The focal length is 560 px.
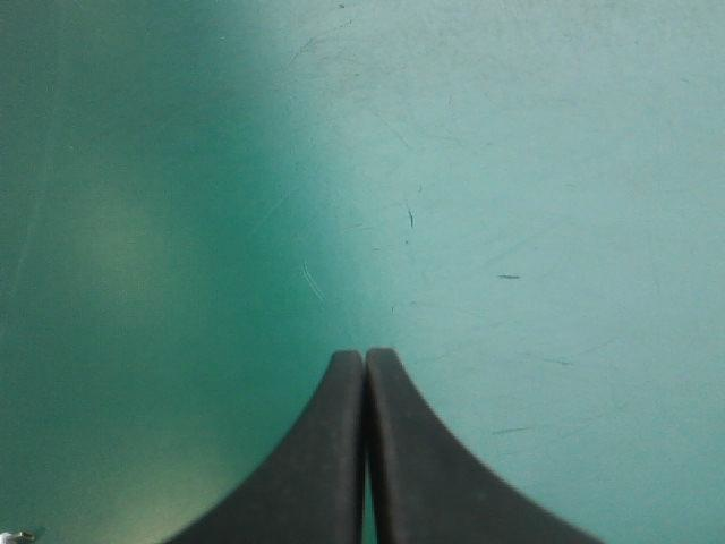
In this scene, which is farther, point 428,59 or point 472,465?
point 428,59

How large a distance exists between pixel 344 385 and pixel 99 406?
17.0cm

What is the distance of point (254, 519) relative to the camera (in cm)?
6.2

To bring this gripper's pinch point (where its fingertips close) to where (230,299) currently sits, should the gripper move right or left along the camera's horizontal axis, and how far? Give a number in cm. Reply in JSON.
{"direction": "left", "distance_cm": 5.6}

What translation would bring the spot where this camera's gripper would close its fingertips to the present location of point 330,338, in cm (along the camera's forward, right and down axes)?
(11.2, -1.3, 0.8)

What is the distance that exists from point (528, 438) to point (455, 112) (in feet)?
0.486

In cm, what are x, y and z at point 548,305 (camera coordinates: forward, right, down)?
(22.9, 7.8, 2.5)

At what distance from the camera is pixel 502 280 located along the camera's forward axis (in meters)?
0.235

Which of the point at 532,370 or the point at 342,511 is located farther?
the point at 532,370

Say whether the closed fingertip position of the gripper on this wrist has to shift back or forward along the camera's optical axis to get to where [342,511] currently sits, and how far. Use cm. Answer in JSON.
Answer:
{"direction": "back", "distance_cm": 5.6}

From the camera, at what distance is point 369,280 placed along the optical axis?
9.45 inches

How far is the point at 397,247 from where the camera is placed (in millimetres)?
244

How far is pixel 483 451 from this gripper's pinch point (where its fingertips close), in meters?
0.114

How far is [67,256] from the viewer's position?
25.5 cm

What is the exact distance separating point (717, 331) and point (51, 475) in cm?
26.5

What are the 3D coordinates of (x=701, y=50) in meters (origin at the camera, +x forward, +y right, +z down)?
(0.271, 0.165, -0.093)

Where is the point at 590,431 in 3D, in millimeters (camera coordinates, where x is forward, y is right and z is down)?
(212, 87, 70)

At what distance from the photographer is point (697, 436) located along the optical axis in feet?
0.686

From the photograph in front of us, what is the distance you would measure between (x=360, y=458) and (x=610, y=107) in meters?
0.227

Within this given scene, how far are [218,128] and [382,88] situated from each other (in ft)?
0.273

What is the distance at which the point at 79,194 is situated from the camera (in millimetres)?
267

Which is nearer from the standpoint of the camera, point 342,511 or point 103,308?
point 342,511

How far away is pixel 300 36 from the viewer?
0.967 ft

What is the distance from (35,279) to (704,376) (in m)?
0.278

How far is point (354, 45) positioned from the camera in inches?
11.40
